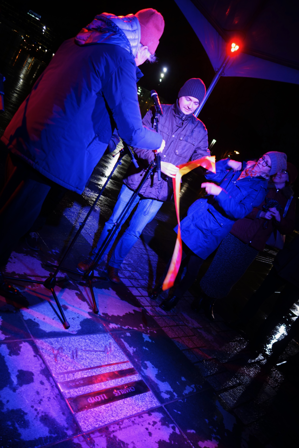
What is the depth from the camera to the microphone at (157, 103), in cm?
214.6
